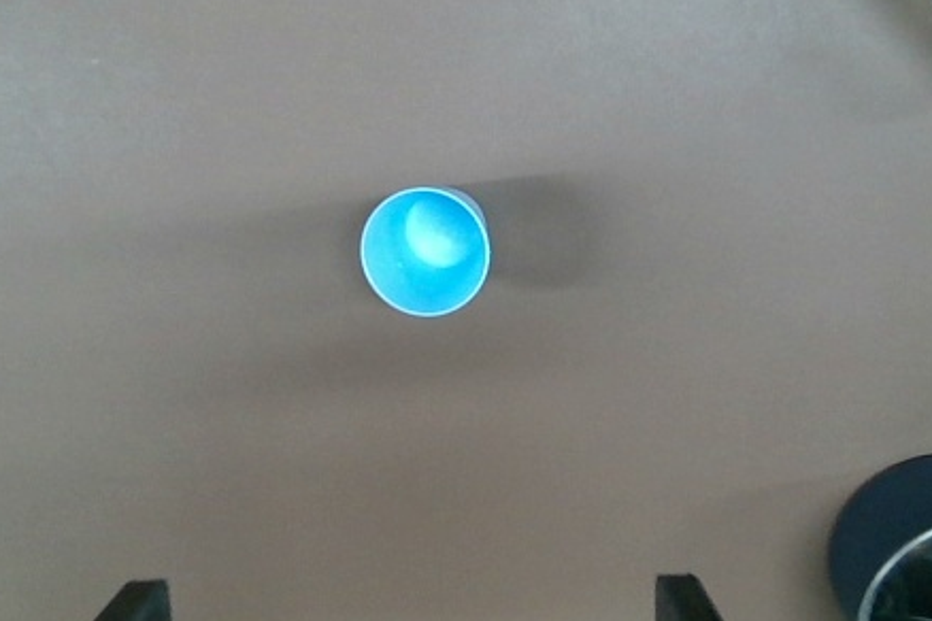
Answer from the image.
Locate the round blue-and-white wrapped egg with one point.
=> This photo doesn't show any round blue-and-white wrapped egg.
How far in front of the tool tip does the sky-blue cup sit along the approach axis, ignoring sideways offset?
=> I'd say 41 cm.
